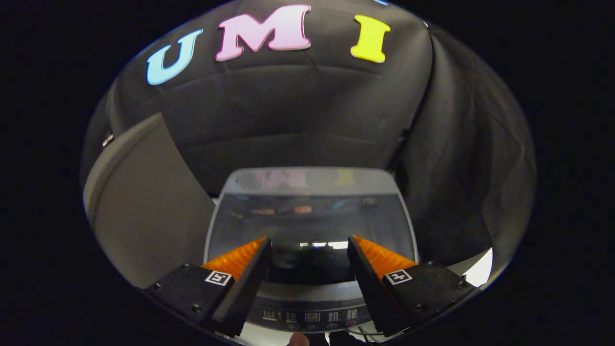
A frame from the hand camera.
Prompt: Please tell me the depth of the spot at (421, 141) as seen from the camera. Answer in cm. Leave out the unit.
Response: 54.3

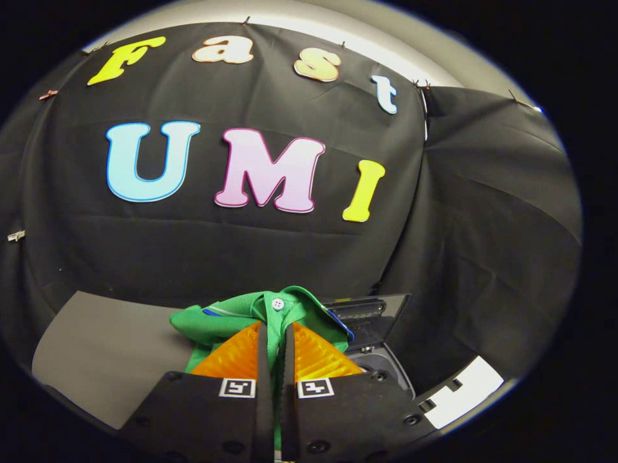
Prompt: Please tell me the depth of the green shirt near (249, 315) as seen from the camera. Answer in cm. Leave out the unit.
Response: 14.3

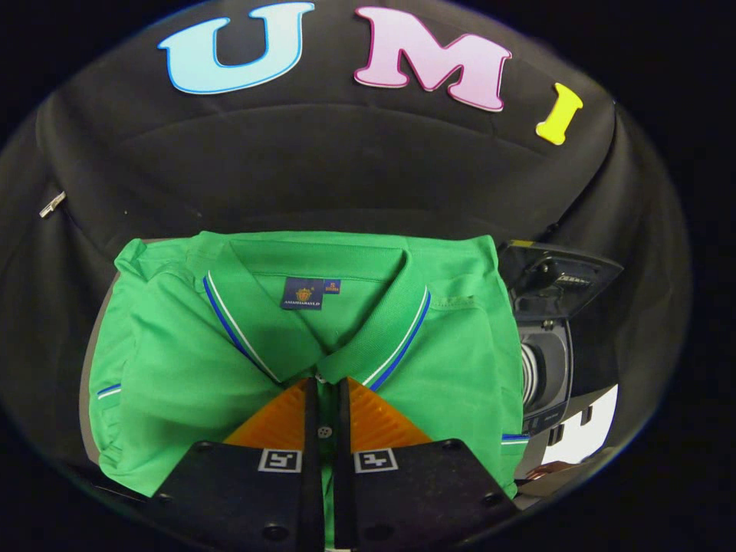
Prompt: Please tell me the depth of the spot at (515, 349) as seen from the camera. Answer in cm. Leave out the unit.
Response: 18.2

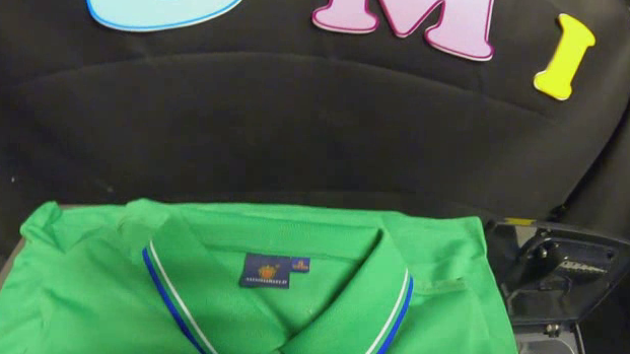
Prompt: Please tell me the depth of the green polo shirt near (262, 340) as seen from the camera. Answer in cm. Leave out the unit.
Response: 15.8

